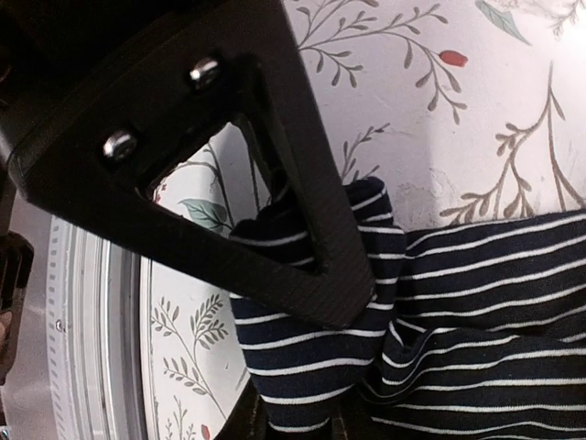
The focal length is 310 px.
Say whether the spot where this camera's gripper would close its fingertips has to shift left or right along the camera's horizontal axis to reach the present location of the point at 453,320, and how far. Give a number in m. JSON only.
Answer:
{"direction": "right", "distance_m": 0.046}

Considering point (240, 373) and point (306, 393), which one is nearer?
point (306, 393)

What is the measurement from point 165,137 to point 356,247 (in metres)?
0.046

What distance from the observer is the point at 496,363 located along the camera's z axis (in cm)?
6.8

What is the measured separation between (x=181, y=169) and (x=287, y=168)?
0.107 meters

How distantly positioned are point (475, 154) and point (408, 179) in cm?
2.5

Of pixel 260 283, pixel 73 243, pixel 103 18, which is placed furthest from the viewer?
pixel 73 243

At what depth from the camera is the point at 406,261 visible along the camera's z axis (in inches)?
3.53

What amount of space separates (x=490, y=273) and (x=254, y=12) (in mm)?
88

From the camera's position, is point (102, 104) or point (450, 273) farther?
point (450, 273)

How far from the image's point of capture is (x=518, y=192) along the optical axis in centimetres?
8.1

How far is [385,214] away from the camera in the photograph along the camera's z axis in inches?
3.23

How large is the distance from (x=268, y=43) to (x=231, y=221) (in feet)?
0.290

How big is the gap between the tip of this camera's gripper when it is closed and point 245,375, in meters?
0.031

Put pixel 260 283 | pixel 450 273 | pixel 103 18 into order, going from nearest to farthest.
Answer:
pixel 103 18, pixel 260 283, pixel 450 273

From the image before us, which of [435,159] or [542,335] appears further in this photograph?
[435,159]

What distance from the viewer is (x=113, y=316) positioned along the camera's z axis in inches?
6.67

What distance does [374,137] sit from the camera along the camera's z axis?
0.107m

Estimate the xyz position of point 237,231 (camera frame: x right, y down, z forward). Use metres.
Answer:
(-0.014, 0.003, 0.075)

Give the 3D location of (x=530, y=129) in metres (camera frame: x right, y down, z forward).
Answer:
(0.079, -0.029, 0.081)

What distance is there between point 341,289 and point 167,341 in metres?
0.110

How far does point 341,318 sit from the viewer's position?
6.9cm

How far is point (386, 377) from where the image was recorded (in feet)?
0.249

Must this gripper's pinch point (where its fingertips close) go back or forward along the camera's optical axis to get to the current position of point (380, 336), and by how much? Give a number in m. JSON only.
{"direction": "back", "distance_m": 0.019}

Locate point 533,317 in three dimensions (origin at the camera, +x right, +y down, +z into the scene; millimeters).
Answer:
(68, 29, 68)

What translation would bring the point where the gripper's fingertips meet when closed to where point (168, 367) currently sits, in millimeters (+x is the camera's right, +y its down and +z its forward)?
(-64, 22, 41)

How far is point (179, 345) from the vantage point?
0.133m
